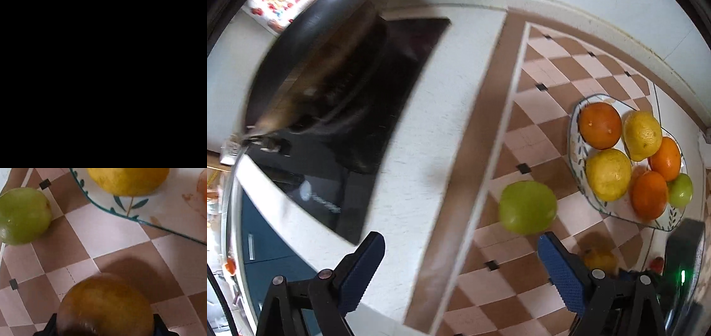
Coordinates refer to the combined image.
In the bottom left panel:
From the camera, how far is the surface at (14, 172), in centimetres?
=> The camera sees the surface at (14, 172) at a depth of 19.3 cm.
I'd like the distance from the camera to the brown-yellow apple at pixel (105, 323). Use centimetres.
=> In camera coordinates, the brown-yellow apple at pixel (105, 323) has a depth of 7.5 cm.
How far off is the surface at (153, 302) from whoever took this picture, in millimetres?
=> The range from the camera to the surface at (153, 302) is 122 mm.
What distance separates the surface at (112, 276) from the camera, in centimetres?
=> From where the picture was taken, the surface at (112, 276) is about 10.1 cm away.
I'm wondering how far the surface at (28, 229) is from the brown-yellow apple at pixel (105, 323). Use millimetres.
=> The direct distance between the brown-yellow apple at pixel (105, 323) and the surface at (28, 229) works out to 99 mm.
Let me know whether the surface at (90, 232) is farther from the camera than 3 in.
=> yes
